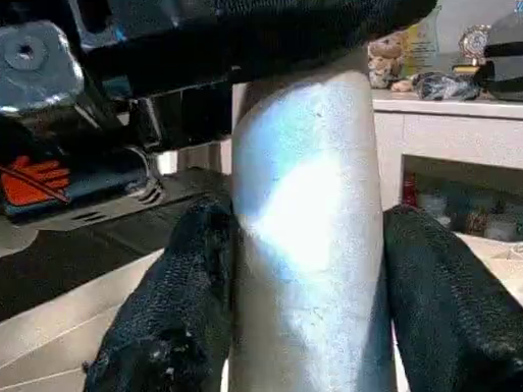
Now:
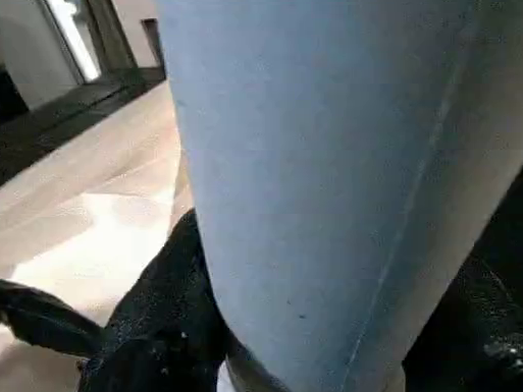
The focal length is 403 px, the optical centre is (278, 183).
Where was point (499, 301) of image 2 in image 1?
on the gripper
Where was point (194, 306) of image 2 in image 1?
on the gripper
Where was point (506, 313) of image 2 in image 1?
on the gripper
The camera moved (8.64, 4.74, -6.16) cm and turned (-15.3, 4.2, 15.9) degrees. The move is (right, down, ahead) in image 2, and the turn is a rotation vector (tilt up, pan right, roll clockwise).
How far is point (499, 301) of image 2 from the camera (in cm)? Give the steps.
In image 1: it moves with the camera, so can't triangulate
Depth ≈ 7.6 cm
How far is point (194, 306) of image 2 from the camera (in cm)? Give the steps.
In image 1: it moves with the camera, so can't triangulate
Depth ≈ 7.6 cm
